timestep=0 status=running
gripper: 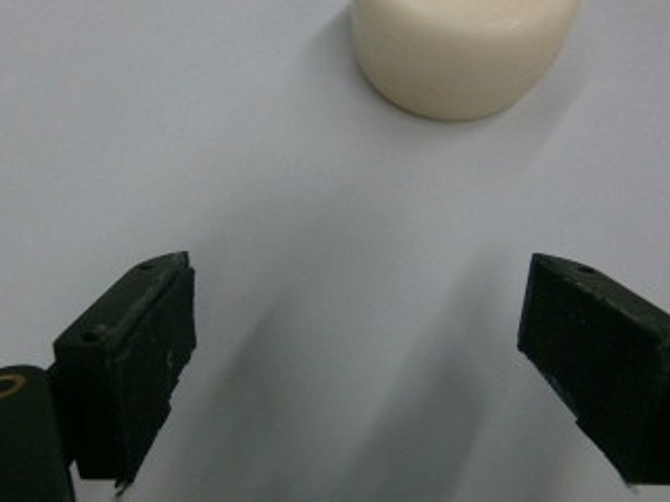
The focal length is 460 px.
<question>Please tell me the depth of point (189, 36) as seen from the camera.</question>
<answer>16.6 cm</answer>
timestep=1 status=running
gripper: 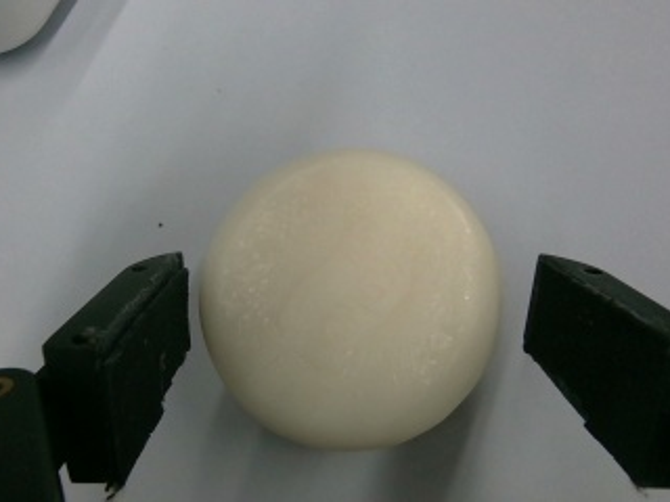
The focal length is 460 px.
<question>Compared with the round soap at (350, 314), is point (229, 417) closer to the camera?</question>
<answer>no</answer>
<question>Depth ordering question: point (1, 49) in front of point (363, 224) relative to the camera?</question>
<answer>no</answer>
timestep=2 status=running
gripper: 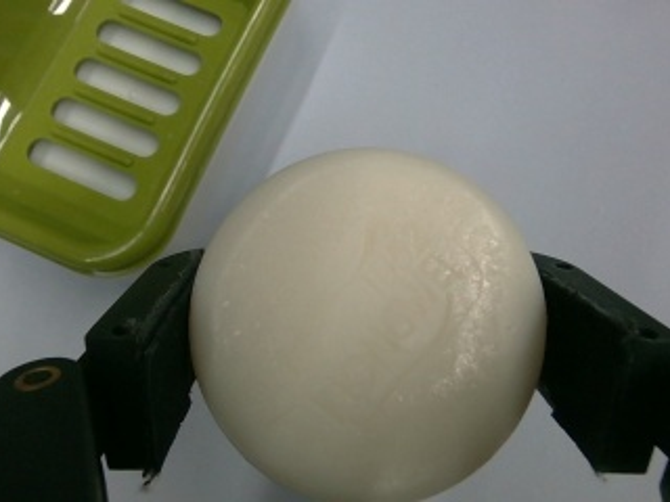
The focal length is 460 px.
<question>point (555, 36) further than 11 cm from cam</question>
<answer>yes</answer>
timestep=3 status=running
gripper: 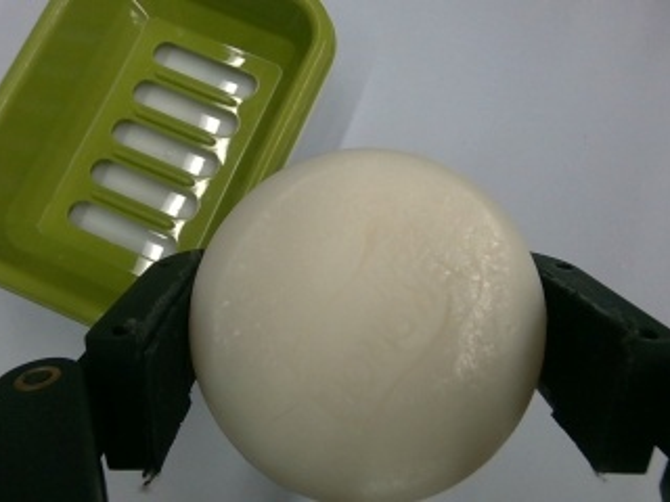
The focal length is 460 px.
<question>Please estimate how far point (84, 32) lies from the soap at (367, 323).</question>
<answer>15.9 cm</answer>
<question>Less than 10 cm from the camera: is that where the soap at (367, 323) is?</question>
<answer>yes</answer>
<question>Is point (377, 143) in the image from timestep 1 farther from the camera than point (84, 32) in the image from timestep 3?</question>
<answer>no</answer>
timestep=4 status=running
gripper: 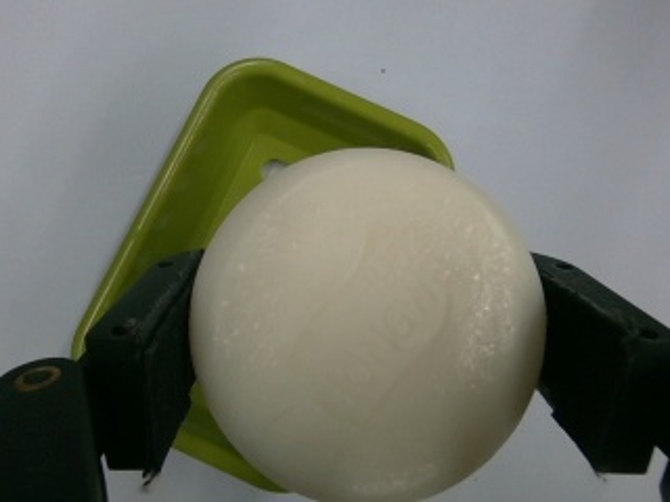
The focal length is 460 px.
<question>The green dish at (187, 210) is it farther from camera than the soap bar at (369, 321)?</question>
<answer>yes</answer>
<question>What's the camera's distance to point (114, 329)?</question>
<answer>6.7 cm</answer>
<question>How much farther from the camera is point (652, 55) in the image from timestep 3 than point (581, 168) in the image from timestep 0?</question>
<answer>6.0 cm</answer>
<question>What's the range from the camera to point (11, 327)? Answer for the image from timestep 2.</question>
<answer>15.6 cm</answer>
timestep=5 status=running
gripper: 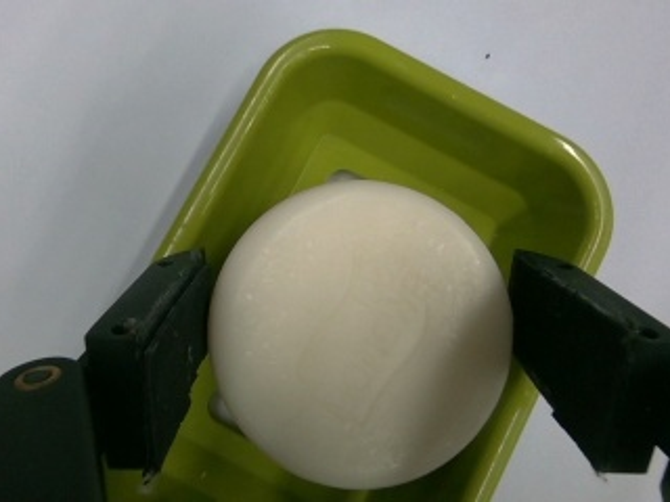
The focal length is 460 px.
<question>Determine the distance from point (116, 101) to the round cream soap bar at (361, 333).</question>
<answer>11.8 cm</answer>
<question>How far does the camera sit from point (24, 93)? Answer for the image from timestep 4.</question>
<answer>19.0 cm</answer>
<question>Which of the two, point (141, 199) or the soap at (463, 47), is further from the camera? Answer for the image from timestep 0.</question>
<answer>point (141, 199)</answer>
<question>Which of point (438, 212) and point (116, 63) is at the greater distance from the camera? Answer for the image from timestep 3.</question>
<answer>point (116, 63)</answer>
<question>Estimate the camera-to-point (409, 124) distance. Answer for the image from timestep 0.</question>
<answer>14.9 cm</answer>
